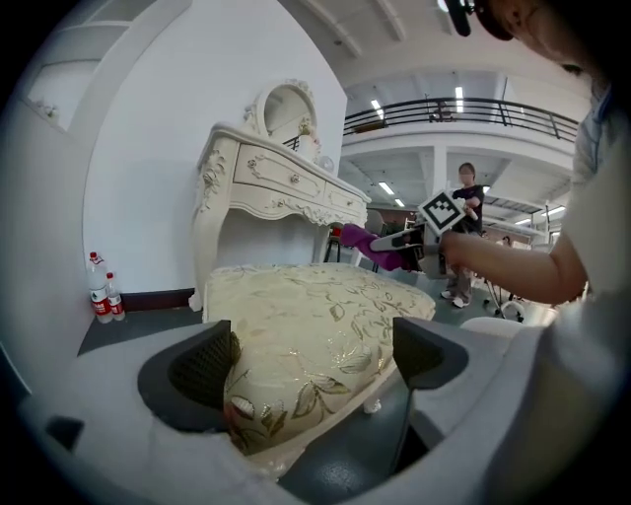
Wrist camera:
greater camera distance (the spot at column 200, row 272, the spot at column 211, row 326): the spot at column 200, row 272
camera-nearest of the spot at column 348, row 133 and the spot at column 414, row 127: the spot at column 414, row 127
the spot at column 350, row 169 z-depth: 419 cm
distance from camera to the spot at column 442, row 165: 190 cm
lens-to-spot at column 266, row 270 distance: 23 cm
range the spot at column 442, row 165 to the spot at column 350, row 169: 274 cm
